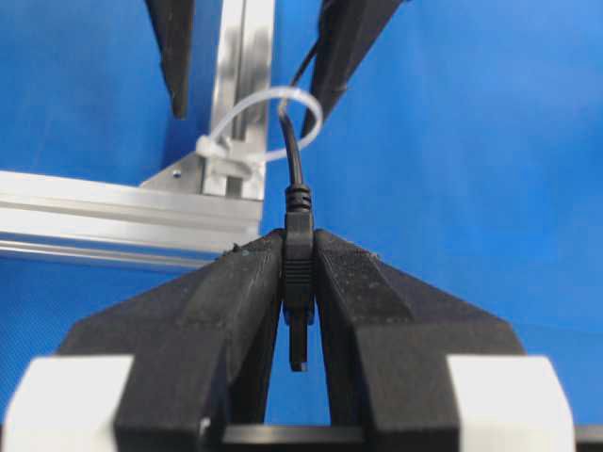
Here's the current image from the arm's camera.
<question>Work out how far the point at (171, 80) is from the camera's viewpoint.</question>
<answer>0.249 m</answer>
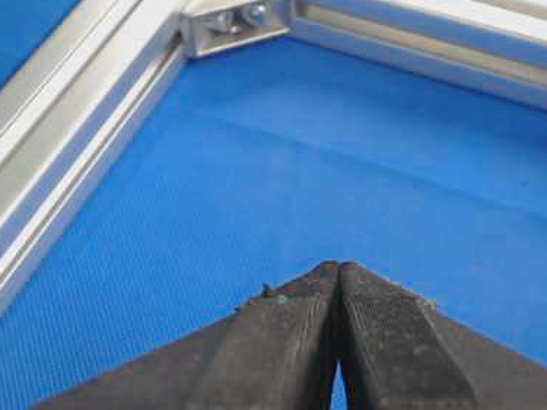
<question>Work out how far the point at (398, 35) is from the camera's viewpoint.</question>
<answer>0.304 m</answer>
